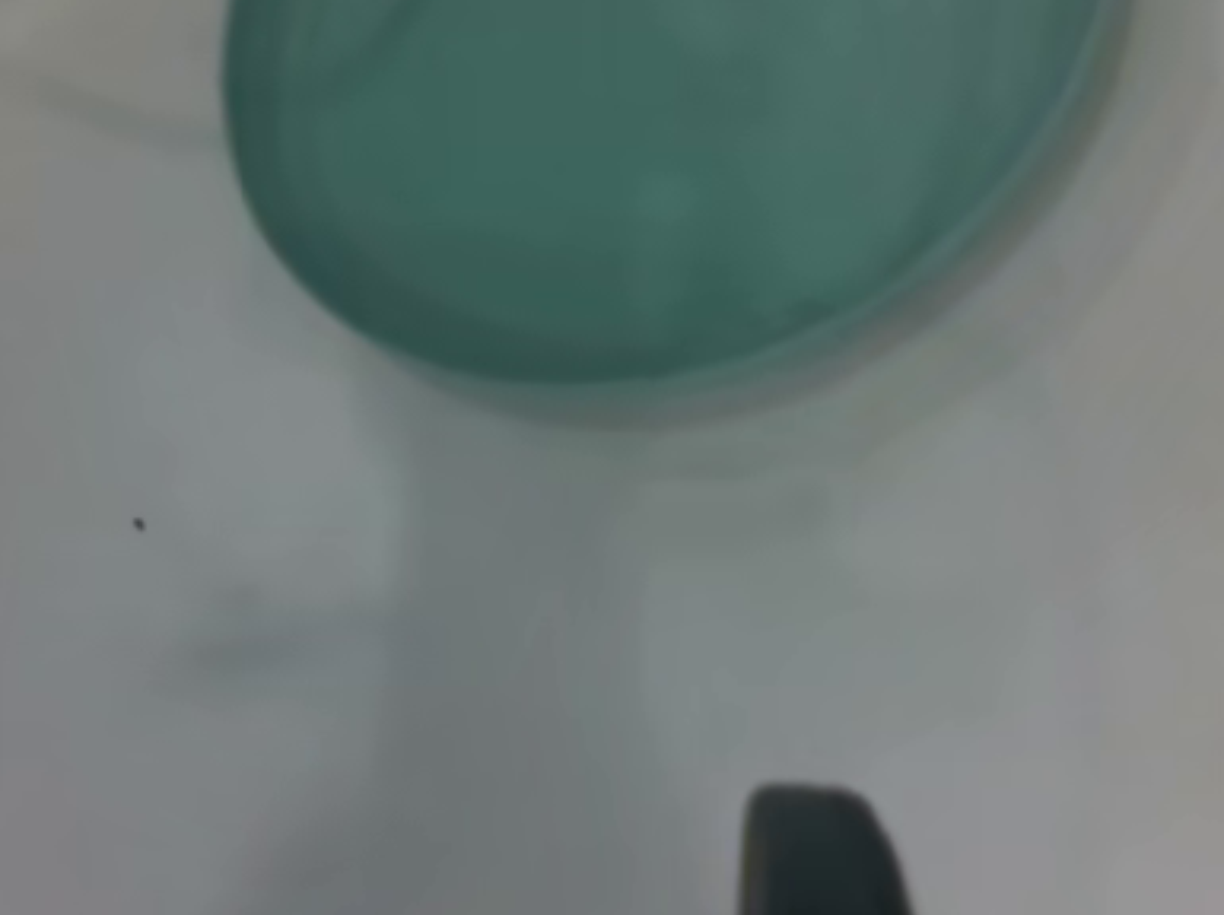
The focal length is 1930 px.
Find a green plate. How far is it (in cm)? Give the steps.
Pixel: (675, 1)
Opposite edges: (230, 27), (1104, 27)
Size in the image = 1104 - 230 = 874 px
True size ≈ 19.6 cm
Depth = focal length * true size / size in the image = 1930 * 19.6 / 874 = 43.3 cm
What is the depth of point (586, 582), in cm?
39.2
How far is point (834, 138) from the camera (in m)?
0.396
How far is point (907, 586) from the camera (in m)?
0.365
